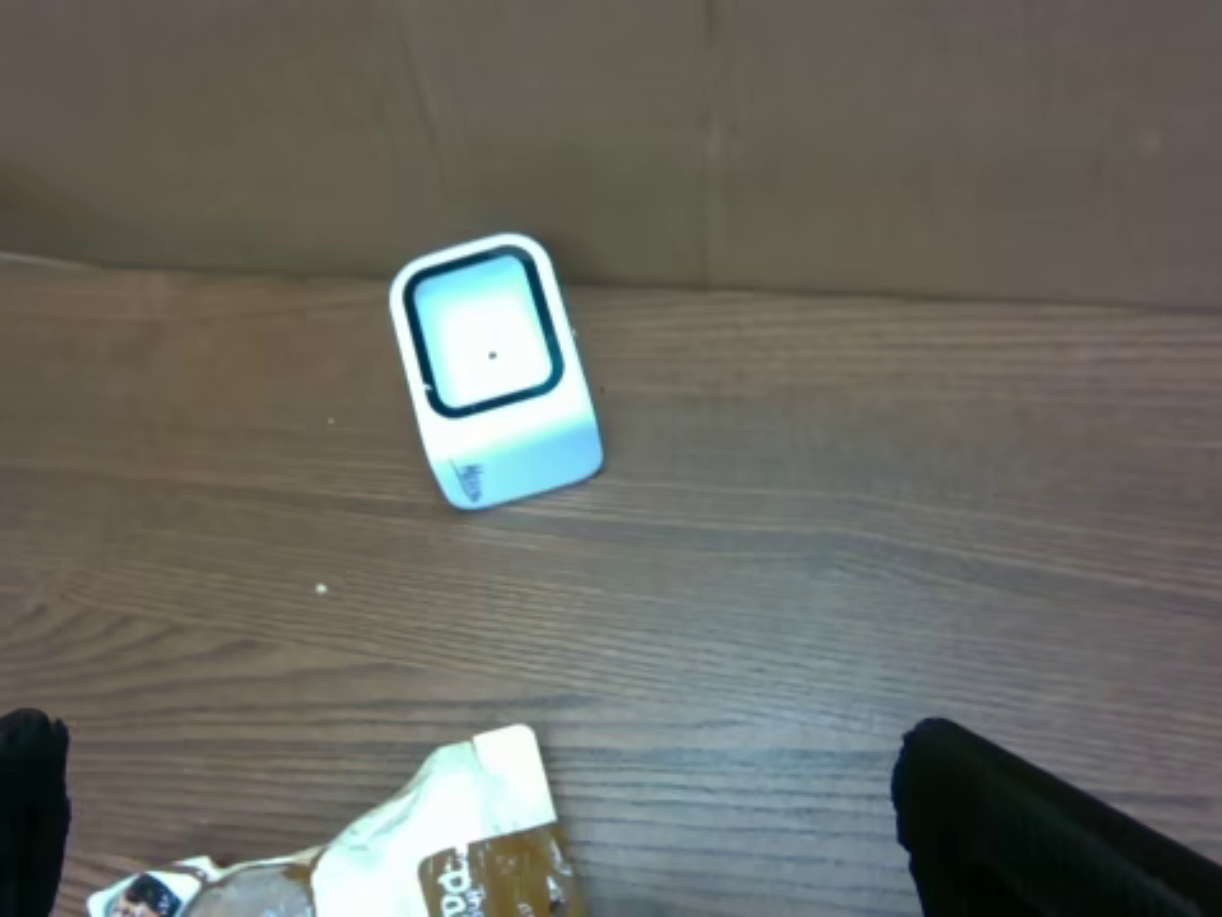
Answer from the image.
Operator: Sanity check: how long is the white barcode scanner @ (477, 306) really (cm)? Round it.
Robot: Around 14 cm, longest side.
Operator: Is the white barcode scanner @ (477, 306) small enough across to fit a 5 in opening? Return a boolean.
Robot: true
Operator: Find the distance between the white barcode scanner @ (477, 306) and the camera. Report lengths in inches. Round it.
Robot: I'd estimate 17 in.
